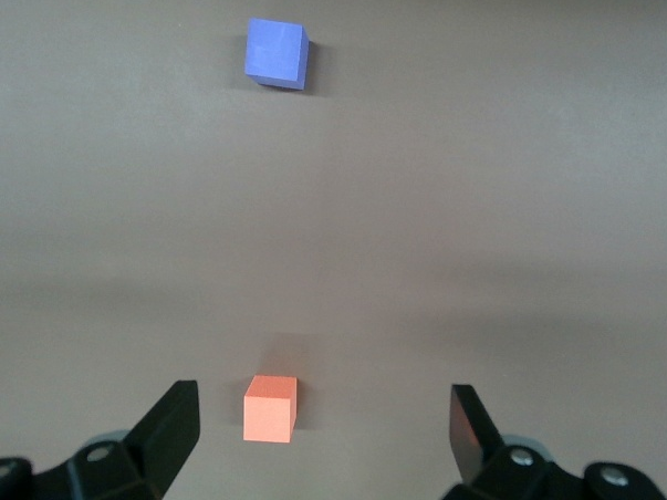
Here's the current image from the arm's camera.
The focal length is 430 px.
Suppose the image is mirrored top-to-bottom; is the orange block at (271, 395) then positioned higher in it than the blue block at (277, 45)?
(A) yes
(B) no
A

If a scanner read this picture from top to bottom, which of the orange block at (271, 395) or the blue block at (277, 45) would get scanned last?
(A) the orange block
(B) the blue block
A

